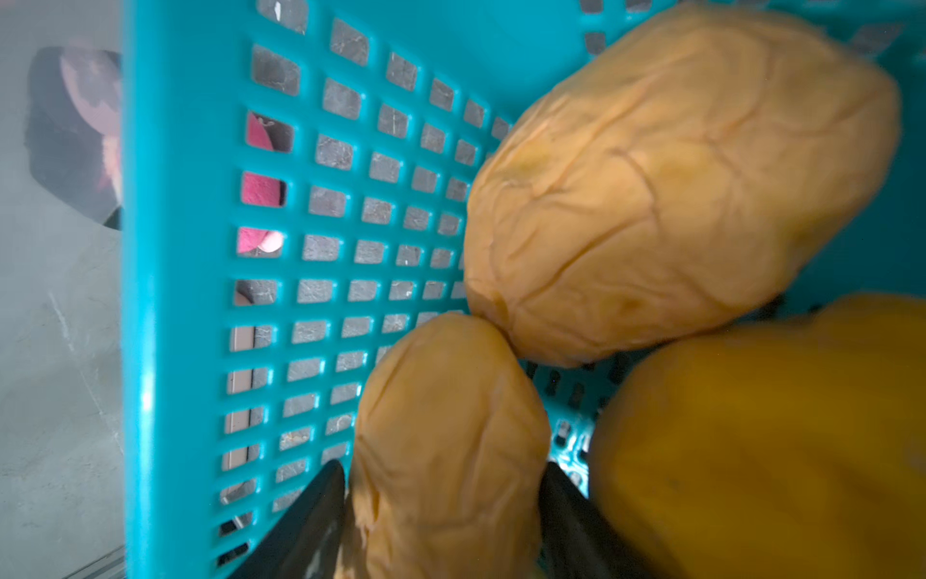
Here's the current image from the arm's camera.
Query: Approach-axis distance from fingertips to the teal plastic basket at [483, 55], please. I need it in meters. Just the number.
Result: 0.040
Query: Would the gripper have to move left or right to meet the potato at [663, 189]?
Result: right
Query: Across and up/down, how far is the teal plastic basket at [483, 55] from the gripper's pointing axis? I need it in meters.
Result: right: 0.009, up: 0.102
